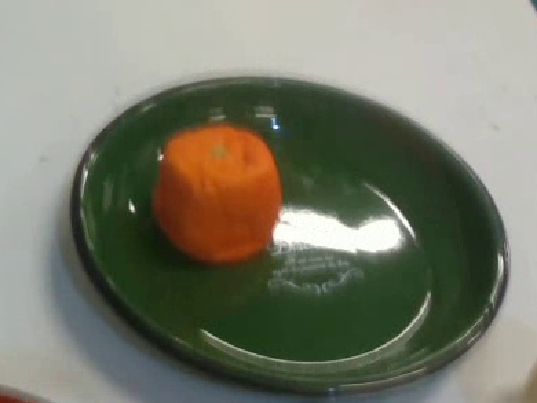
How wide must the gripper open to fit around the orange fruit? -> about 6.3 centimetres
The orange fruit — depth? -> about 40.4 centimetres
